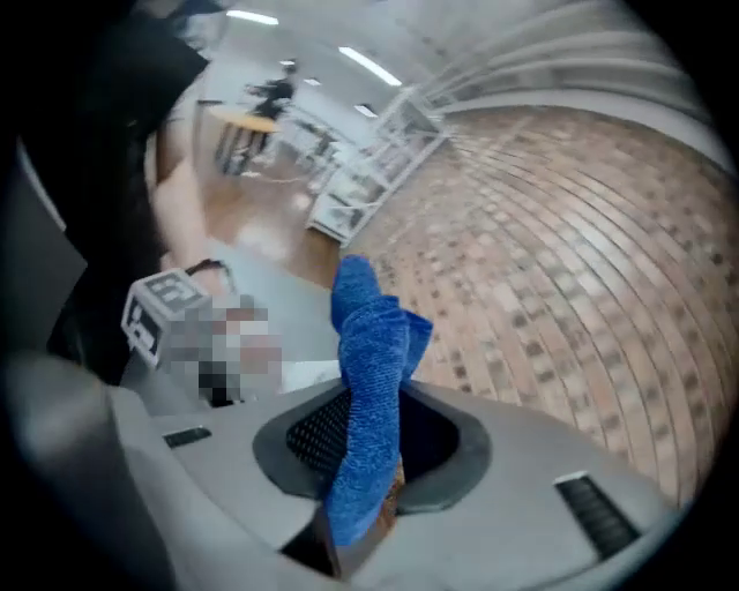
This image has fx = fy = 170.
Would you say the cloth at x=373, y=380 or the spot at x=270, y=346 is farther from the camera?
spot at x=270, y=346
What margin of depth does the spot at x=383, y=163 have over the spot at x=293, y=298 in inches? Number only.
67
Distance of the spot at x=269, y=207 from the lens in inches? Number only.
78
